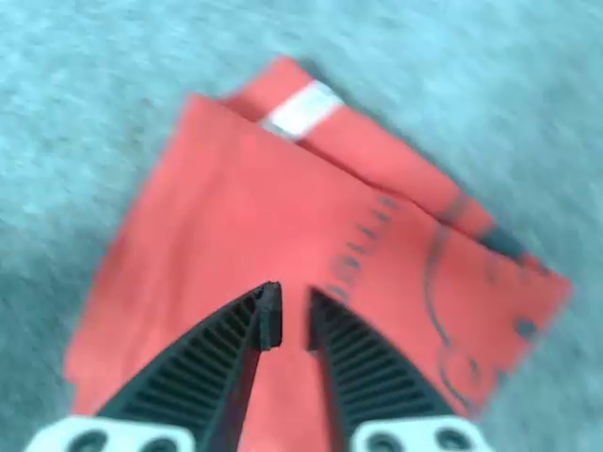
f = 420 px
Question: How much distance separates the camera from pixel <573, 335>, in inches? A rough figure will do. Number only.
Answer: 8

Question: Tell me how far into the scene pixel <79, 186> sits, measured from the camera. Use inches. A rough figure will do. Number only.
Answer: 7

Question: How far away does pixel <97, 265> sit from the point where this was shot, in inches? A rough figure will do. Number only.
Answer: 7

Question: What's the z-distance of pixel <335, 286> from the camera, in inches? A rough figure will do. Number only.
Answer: 8

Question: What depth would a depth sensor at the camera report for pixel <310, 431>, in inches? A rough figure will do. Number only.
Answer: 8

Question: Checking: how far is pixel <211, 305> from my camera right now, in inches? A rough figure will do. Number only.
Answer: 8

